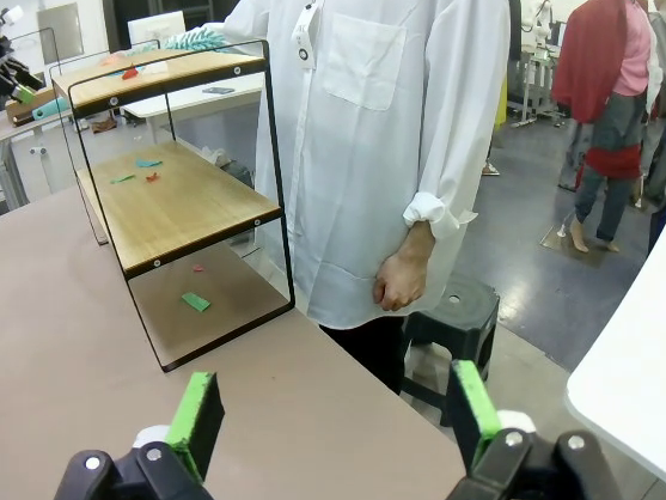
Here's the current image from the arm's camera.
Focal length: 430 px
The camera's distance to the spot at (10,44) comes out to 23 inches.
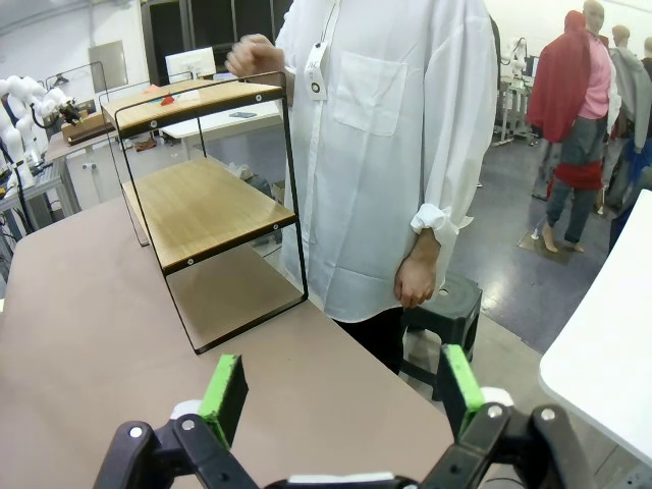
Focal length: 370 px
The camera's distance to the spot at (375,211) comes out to 26 inches.
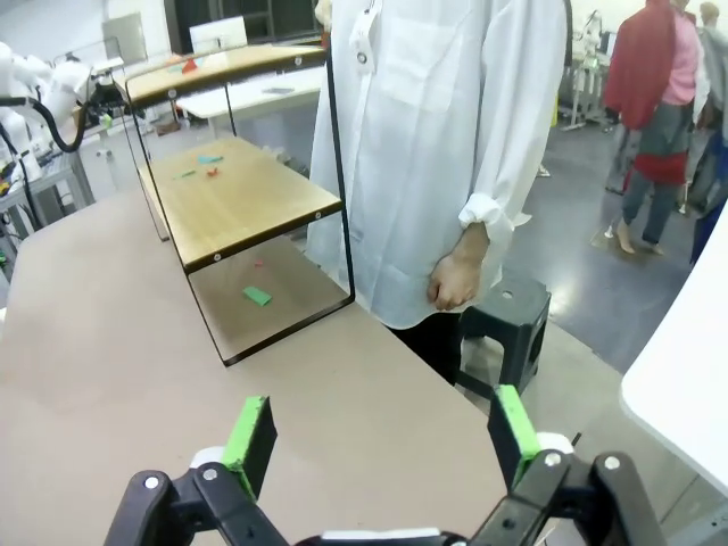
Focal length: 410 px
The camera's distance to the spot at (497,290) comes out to 50 inches.
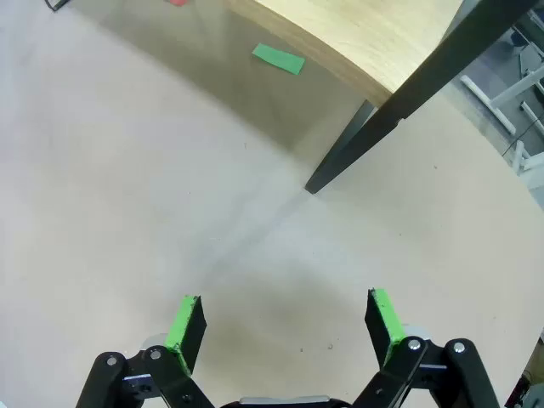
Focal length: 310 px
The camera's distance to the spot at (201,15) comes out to 11 inches.
